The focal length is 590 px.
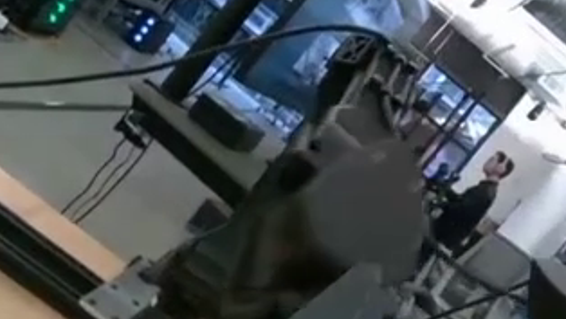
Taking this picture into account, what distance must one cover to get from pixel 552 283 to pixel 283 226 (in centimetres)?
20.6

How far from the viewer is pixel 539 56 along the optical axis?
447.0 cm

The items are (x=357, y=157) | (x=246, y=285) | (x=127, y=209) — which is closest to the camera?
(x=357, y=157)

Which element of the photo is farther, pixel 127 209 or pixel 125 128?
pixel 127 209

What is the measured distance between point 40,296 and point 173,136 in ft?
1.487

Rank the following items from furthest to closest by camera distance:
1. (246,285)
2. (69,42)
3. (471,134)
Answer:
1. (69,42)
2. (471,134)
3. (246,285)

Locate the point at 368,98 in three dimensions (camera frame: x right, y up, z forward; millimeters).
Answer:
(66, 46, 441)

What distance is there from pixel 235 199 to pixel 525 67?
411.8 centimetres

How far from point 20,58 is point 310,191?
4.271m

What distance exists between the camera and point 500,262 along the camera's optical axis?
3.602 m

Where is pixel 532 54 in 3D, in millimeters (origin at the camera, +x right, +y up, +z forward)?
(2017, 858, 4486)

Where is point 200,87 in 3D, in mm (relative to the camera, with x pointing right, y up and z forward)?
(-147, 134, 1150)

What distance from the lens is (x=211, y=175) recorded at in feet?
3.372

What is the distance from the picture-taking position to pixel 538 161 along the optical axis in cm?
444.4

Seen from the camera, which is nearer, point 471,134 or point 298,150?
point 298,150

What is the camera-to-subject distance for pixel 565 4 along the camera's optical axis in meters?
3.972

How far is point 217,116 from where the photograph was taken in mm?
1115

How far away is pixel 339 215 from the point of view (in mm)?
263

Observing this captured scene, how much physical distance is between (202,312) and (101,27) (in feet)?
17.317

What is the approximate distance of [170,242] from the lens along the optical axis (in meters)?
3.137

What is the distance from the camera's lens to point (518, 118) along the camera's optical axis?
176.59 inches

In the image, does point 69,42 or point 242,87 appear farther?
point 69,42

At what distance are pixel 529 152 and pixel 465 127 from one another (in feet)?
1.823
